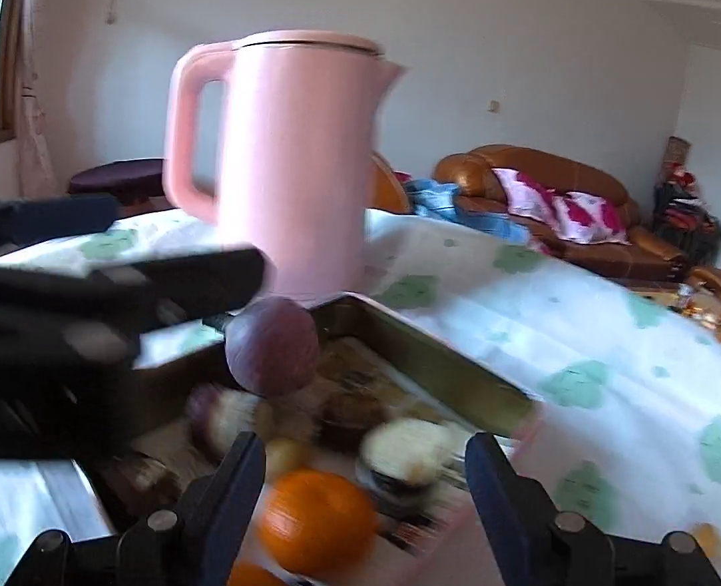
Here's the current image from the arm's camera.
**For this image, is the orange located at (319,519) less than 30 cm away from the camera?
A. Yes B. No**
A

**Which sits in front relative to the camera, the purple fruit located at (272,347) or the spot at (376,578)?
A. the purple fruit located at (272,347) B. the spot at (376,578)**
B

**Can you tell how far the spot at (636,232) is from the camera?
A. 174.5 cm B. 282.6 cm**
B

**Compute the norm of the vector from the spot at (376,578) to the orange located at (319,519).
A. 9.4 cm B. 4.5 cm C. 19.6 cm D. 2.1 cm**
B

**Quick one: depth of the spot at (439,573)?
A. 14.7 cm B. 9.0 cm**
A

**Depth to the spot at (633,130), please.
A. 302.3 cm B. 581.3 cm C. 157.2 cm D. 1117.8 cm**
A

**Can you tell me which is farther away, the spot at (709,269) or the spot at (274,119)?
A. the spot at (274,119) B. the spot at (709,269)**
B

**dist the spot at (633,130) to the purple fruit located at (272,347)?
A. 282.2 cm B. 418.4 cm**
B

